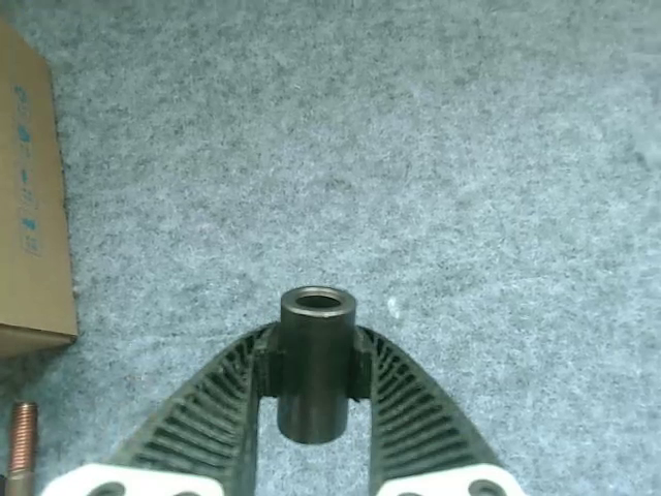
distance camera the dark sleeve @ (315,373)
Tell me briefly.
About 114 mm.
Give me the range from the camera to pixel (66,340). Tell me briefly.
That's 205 mm.
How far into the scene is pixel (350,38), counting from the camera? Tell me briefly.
241 mm, roughly.
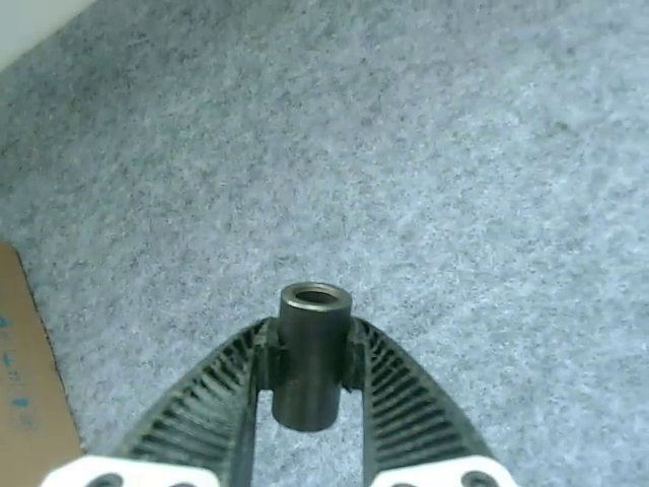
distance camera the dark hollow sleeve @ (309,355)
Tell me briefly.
About 115 mm.
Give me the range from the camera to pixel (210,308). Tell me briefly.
That's 221 mm.
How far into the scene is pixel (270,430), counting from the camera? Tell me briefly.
196 mm, roughly.
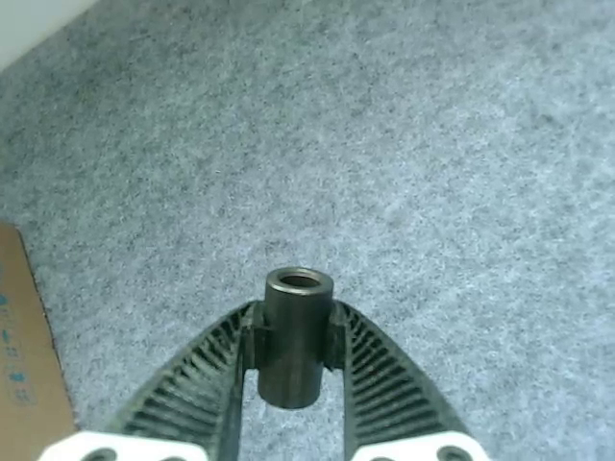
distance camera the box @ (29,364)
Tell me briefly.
About 210 mm.
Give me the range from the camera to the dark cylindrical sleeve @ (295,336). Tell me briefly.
That's 113 mm.
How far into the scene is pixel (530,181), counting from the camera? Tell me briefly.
186 mm, roughly.
